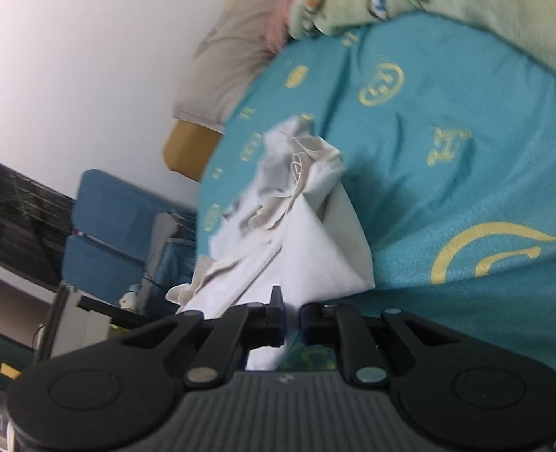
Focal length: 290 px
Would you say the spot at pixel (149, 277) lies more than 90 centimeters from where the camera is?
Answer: yes
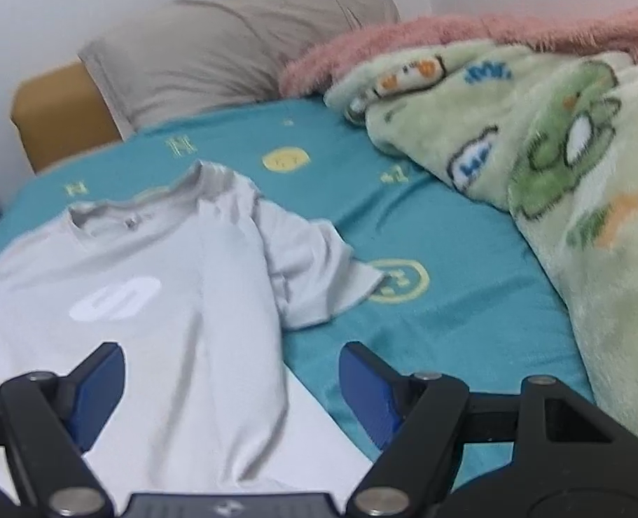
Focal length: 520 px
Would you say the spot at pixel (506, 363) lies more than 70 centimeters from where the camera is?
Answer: no
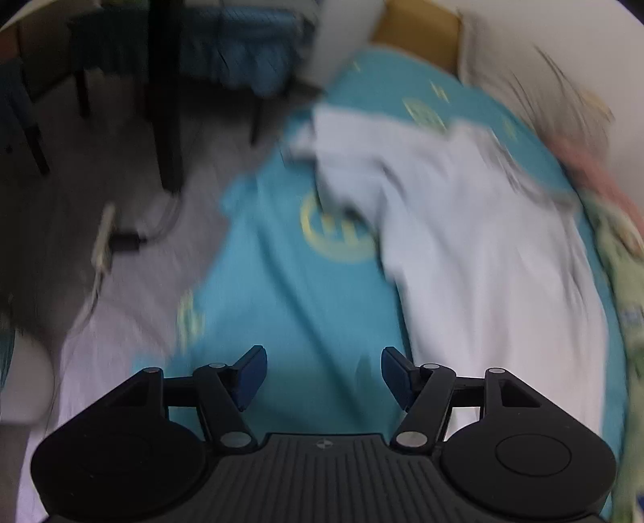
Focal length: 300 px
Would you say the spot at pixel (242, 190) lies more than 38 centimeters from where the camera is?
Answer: no
